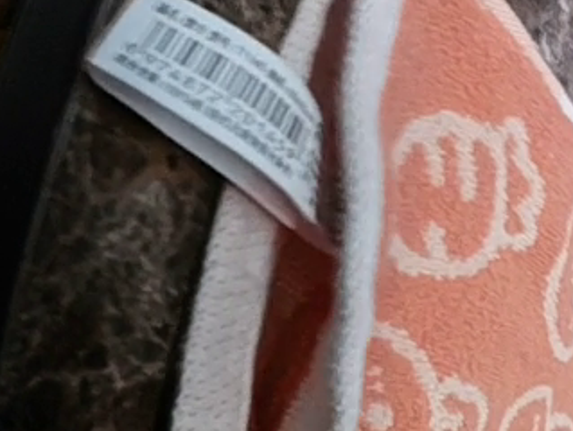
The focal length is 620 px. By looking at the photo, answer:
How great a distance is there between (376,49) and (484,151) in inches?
1.58

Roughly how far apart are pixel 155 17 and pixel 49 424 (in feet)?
0.190

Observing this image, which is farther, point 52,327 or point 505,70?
point 505,70

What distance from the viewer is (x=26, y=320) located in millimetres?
73

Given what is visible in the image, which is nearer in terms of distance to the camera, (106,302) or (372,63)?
(106,302)

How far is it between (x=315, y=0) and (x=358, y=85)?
0.017m

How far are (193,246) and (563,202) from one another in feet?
0.370

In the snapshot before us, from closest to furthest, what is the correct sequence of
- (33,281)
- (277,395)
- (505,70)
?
(33,281), (277,395), (505,70)

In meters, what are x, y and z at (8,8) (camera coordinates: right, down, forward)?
(-0.034, -0.026, 0.068)

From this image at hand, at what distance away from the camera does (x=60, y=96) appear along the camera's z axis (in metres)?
0.074

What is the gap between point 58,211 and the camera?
75 mm

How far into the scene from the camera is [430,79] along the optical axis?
11.7cm

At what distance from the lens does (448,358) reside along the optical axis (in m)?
0.124

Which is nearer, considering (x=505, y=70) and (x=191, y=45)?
(x=191, y=45)

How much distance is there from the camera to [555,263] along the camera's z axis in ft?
0.521

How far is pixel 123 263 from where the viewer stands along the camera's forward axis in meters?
0.082

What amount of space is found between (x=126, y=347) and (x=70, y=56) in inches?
1.60

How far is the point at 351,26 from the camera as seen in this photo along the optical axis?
10.1 centimetres

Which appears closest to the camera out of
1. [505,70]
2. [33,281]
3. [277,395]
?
[33,281]

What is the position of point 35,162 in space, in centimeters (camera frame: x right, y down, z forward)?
(-3.1, -0.7, 7.2)

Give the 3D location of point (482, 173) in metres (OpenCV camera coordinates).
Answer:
(0.043, -0.009, 0.130)

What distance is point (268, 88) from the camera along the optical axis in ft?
0.295

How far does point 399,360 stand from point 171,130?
6.1cm
